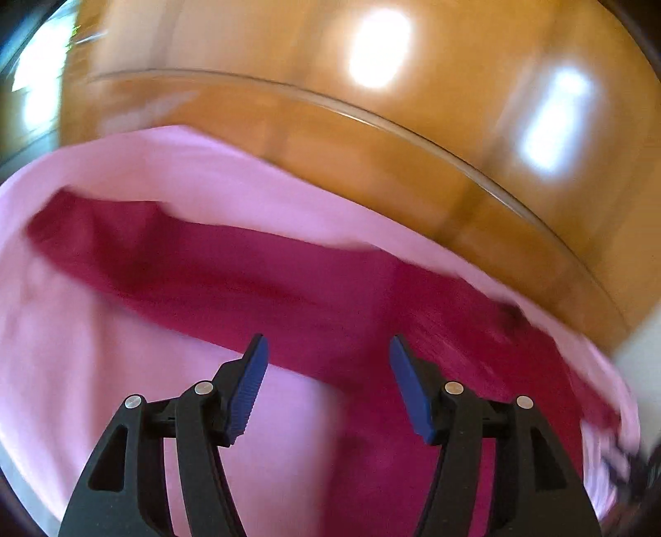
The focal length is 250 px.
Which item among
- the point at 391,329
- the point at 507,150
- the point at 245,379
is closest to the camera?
the point at 245,379

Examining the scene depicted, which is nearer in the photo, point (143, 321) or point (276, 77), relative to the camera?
point (143, 321)

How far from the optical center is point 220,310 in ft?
0.59

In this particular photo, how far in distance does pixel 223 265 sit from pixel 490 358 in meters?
0.30

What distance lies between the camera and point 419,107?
0.34 meters

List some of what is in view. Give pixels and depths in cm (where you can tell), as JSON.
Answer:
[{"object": "dark magenta garment", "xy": [231, 269], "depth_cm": 20.6}, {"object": "glossy wooden counter", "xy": [413, 124], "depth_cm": 36.0}, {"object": "pale pink cloth", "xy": [83, 351]}]

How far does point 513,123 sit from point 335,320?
44.4cm

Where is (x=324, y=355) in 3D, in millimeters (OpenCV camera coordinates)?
(-4, 59, 184)

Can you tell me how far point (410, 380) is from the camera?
0.09m

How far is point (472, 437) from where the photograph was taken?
0.05 metres

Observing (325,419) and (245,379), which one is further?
(325,419)

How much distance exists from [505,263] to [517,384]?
0.35 m

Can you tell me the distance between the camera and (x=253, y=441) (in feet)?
0.45

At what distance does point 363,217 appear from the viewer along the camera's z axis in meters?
0.41

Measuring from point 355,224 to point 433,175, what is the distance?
183mm

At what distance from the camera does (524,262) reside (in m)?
0.47

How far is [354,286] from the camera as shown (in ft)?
0.80

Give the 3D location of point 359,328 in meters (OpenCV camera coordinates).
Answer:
(0.024, 0.044, 0.210)
